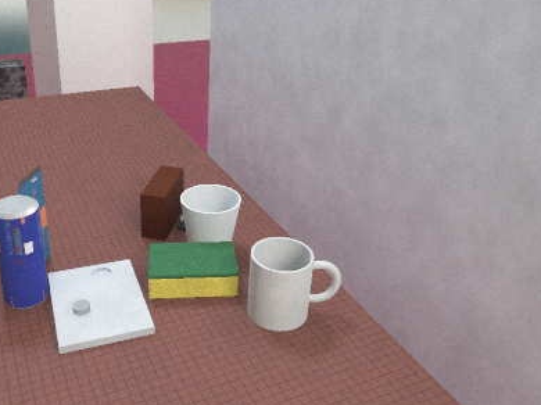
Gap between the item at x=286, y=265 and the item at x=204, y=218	86 millimetres
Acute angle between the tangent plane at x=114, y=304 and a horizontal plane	0 degrees
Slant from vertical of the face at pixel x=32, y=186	0 degrees
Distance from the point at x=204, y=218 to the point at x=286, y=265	128 millimetres
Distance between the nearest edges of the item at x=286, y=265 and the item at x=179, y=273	18 millimetres
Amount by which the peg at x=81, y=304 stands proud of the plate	8 millimetres
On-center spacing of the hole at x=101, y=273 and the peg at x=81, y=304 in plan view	75 millimetres
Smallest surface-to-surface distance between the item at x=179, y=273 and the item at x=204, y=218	10 millimetres
